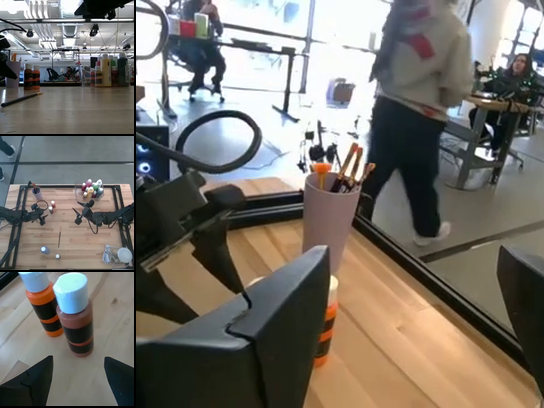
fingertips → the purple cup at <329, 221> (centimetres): 39.3
